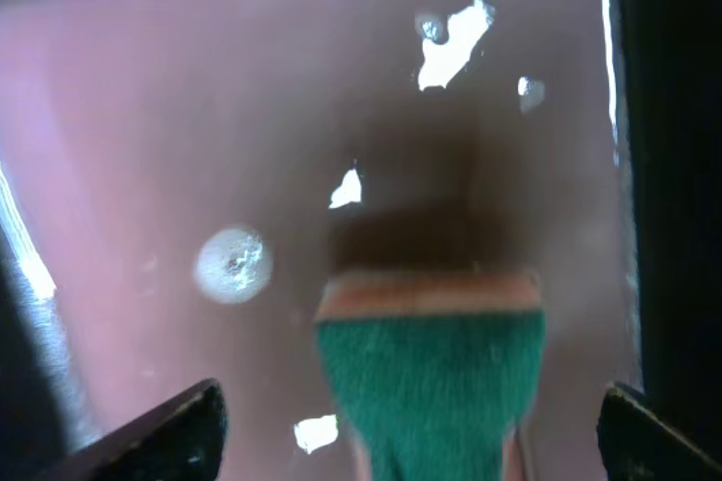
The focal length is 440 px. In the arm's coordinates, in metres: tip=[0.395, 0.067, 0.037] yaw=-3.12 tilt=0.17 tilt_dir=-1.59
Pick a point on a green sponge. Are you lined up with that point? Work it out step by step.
Green sponge: at (431, 374)
Spot straight below the gripper: (409, 385)
Gap right in the image ≈ 0.005 m
Gap up in the image ≈ 0.004 m
Image right, in the arm's axes = (cos(yaw), sin(yaw)) = (cos(-3.12), sin(-3.12)) = (-1.000, -0.022)
Image up, in the arm's axes = (-sin(yaw), cos(yaw)) = (0.022, -1.000)
Move = gap right × image right + gap up × image up = 0.005 × (-1.000, -0.022) + 0.004 × (0.022, -1.000) = (-0.005, -0.004) m
Target = tip + move = (0.395, 0.067) + (-0.005, -0.004) = (0.390, 0.063) m
Distance to move = √((-0.005)² + (-0.004)²) = 0.006 m
Lined up (within 0.02 m)? 0.006 < 0.02, so yes
